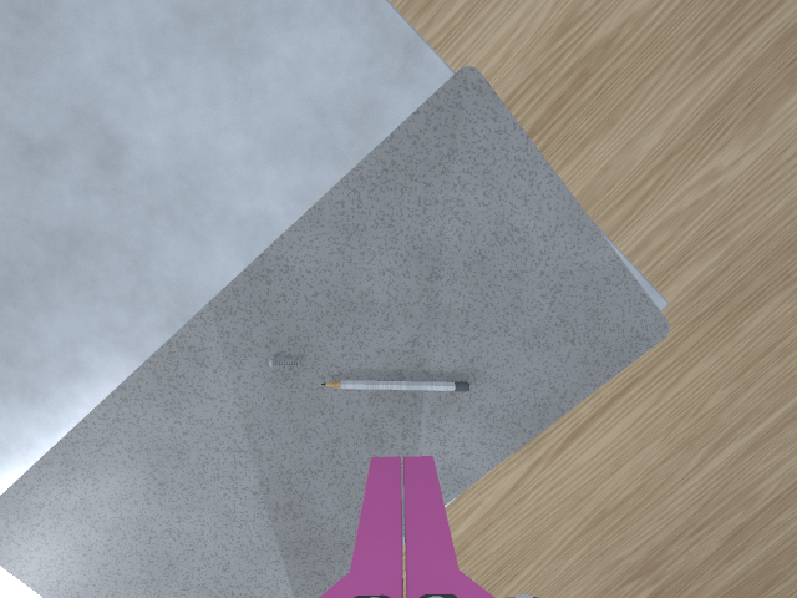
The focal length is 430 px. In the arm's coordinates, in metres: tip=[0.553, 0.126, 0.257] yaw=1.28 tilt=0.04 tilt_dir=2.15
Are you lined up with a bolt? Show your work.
Bolt: at (282, 363)
Going straight down, the gripper lands at: (392, 297)
Error right in the picture ≈ -0.090 m
Error up in the picture ≈ -0.051 m
Picture right, in the arm's axes = (cos(yaw), sin(yaw)) = (cos(1.28), sin(1.28)) = (0.287, 0.958)
Picture up, in the arm's axes = (-sin(yaw), cos(yaw)) = (-0.958, 0.287)
Move = error right × picture right + error up × picture up = -0.090 × (0.287, 0.958) + (-0.051) × (-0.958, 0.287) = (0.023, -0.101) m
Target = tip + move = (0.553, 0.126) + (0.023, -0.101) = (0.576, 0.025) m
Length of the move = √(0.023² + (-0.101)²) = 0.104 m
Lined up (within 0.02 m)? 0.104 ≥ 0.02, so no
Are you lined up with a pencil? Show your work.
Pencil: at (399, 385)
Going straight down, the gripper lands at: (392, 297)
Error right in the picture ≈ 0.003 m
Error up in the picture ≈ -0.071 m
Picture right, in the arm's axes = (cos(yaw), sin(yaw)) = (cos(1.28), sin(1.28)) = (0.287, 0.958)
Picture up, in the arm's axes = (-sin(yaw), cos(yaw)) = (-0.958, 0.287)
Move = error right × picture right + error up × picture up = 0.003 × (0.287, 0.958) + (-0.071) × (-0.958, 0.287) = (0.069, -0.018) m
Target = tip + move = (0.553, 0.126) + (0.069, -0.018) = (0.622, 0.108) m
Length of the move = √(0.069² + (-0.018)²) = 0.071 m
Lined up (within 0.02 m)? 0.071 ≥ 0.02, so no
